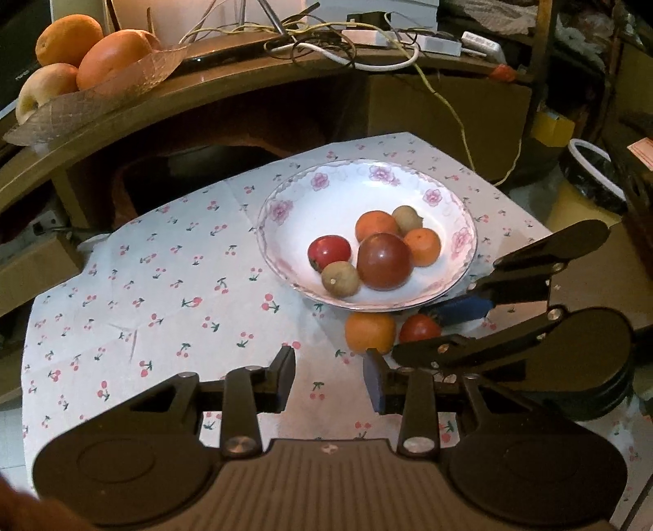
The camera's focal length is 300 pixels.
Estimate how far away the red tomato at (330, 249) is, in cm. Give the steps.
True size ≈ 3.3 cm
Endpoints: (308, 259), (348, 242)
Size in the image = √((348 − 308)² + (259 − 242)²) = 43 px
Distance = focal length × true size / size in the image = 300 × 3.3 / 43 = 23.0 cm
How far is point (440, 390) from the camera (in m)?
0.090
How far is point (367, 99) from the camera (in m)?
0.361
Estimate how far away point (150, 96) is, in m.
0.223
